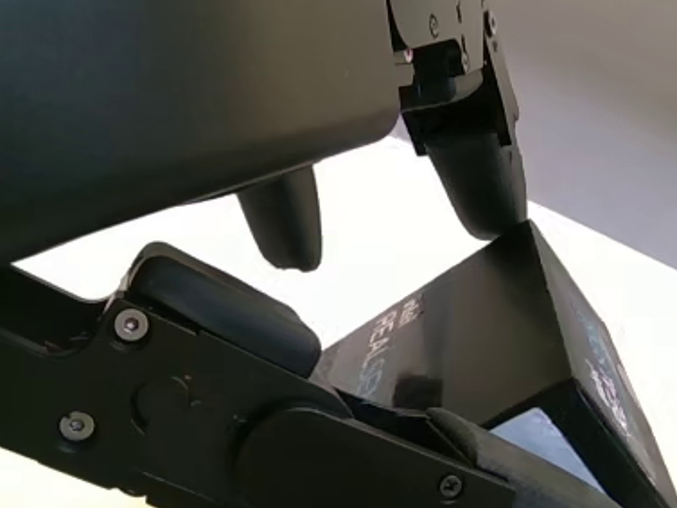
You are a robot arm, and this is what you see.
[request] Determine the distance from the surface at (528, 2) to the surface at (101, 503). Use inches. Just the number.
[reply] 17.4
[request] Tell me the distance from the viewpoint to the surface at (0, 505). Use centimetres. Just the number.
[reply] 20.2
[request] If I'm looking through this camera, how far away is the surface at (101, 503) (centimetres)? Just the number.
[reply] 21.5
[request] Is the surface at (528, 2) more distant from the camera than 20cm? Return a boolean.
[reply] True
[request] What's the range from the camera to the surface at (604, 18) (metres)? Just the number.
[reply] 0.504
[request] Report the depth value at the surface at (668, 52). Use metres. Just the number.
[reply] 0.508
